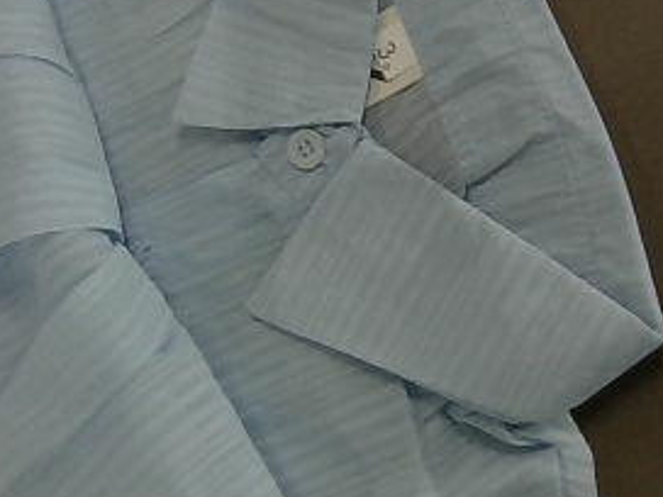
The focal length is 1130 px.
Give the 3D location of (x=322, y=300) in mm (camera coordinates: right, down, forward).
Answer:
(-2, 15, 331)

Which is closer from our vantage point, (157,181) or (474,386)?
(474,386)

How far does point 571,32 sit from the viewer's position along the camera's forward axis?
0.322m

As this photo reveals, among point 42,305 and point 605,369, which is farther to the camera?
point 42,305

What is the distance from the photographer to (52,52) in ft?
1.187

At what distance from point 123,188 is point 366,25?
94 mm

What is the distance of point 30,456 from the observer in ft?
1.088

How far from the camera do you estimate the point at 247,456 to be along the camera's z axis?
319 millimetres

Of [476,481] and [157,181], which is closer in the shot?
[476,481]

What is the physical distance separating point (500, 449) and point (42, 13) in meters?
0.200

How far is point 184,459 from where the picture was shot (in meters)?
0.318

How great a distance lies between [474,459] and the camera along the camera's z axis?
315 millimetres

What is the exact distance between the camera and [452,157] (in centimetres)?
32.4

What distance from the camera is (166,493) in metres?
0.315

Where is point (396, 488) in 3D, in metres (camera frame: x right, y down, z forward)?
(0.019, 0.069, 0.322)

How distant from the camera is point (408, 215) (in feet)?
1.070

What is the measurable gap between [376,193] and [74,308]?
0.309 ft

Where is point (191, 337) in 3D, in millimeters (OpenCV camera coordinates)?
(-43, 27, 346)

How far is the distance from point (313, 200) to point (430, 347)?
0.058 metres

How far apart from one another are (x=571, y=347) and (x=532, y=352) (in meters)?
0.011

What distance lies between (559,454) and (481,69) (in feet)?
0.365
